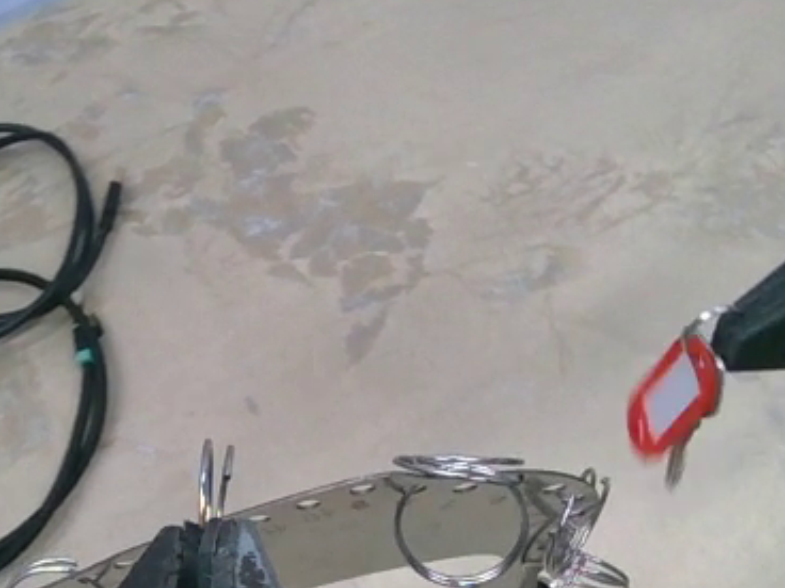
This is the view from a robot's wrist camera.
red-tagged key pixel - (673, 395)
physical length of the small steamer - small steamer not visible
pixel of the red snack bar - no red snack bar in view
